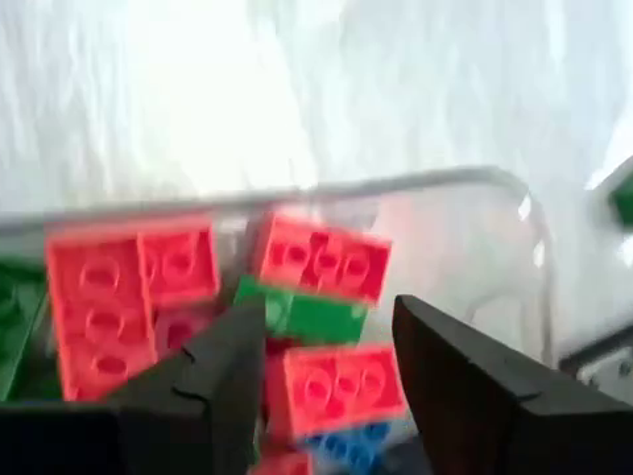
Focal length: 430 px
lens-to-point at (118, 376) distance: 15.4 centimeters
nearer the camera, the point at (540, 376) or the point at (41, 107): The point at (540, 376)
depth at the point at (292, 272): 19.7 centimeters
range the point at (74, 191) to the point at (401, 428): 22.2 centimeters
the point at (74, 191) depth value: 19.3 centimeters
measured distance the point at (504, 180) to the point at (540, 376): 23.3 centimeters
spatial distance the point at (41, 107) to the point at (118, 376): 12.5 centimeters
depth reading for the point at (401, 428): 25.8 centimeters
